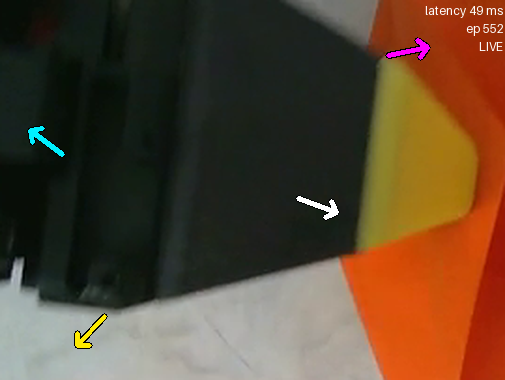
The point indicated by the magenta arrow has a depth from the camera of 19.3 cm.
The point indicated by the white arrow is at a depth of 13.0 cm.
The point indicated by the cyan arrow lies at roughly 12.0 cm from the camera.
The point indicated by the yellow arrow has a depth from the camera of 29.3 cm.
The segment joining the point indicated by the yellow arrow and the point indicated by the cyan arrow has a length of 18.9 cm.
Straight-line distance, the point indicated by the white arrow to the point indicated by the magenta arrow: 8.2 cm.
